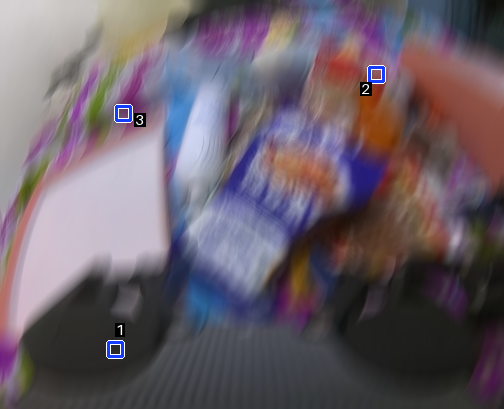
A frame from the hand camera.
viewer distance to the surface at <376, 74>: 248 millimeters
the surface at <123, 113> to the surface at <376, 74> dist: 510 millimeters
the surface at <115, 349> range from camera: 42 millimeters
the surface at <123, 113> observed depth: 461 millimeters
